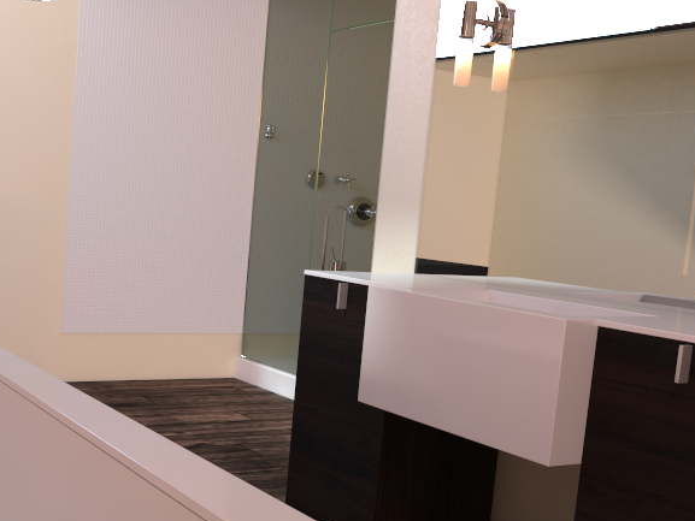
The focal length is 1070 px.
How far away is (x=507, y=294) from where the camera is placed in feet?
8.08

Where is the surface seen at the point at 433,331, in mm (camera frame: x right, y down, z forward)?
(175, 146, 2193)

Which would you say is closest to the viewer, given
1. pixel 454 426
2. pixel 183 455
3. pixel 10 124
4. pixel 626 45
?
pixel 183 455

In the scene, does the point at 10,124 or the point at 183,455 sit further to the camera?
the point at 10,124

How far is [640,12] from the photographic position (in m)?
2.38

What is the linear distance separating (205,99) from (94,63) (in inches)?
25.3

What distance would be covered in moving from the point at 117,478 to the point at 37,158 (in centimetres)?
419

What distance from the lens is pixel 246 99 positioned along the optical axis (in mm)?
5993

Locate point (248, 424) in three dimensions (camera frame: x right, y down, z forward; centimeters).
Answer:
(-45, 75, 485)

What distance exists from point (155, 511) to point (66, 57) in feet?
14.6

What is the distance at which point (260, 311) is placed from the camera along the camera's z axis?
5931mm

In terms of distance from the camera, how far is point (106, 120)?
18.2 feet

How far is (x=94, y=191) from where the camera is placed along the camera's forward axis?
5.55m

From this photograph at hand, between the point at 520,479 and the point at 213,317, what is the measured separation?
11.8 feet

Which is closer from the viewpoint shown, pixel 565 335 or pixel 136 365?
pixel 565 335

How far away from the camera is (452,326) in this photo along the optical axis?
2.14 meters

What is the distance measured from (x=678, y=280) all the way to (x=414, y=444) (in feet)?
2.35

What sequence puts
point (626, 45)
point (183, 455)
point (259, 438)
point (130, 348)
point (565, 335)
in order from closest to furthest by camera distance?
point (183, 455), point (565, 335), point (626, 45), point (259, 438), point (130, 348)

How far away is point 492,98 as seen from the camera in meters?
2.76

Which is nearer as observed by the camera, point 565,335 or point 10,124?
point 565,335

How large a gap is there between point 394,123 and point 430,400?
1.17 metres

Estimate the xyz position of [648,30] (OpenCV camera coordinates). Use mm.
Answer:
(644, -491, 2350)

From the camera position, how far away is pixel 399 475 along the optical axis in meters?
2.51
